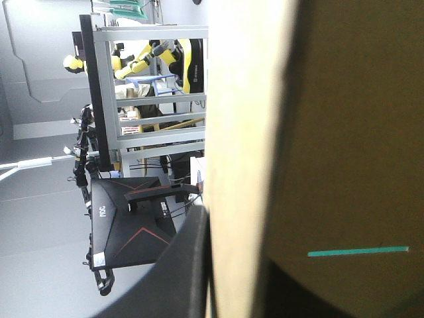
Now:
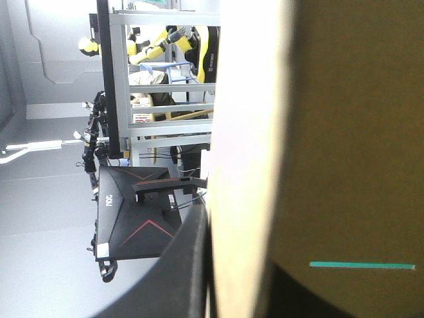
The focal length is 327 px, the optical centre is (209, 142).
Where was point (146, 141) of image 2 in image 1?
[135, 152]
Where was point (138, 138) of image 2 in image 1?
[128, 149]
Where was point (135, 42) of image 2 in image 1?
[119, 57]
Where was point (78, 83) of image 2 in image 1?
[64, 100]
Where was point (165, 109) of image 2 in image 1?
[154, 121]
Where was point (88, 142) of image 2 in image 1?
[78, 156]
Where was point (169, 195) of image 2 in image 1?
[162, 203]
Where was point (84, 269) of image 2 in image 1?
[80, 285]
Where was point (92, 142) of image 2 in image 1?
[82, 156]
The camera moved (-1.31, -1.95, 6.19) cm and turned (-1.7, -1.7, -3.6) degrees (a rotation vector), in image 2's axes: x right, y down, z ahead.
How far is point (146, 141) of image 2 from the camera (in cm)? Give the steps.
Same point in image 1: (135, 152)
Lens distortion: small
With the camera's turn undone = (135, 152) rotated by (1.7, 1.7, 3.6) degrees = (145, 138)
Disparity in y = 138 - 141 = -3 px, too small to triangulate
Depth by eye ≈ 204.6 cm
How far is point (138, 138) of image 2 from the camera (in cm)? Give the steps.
Same point in image 1: (128, 149)
Lens distortion: small
With the camera's turn undone = (128, 149) rotated by (1.7, 1.7, 3.6) degrees = (138, 135)
Disparity in y = 135 - 138 = -3 px, too small to triangulate
Depth by eye ≈ 206.3 cm
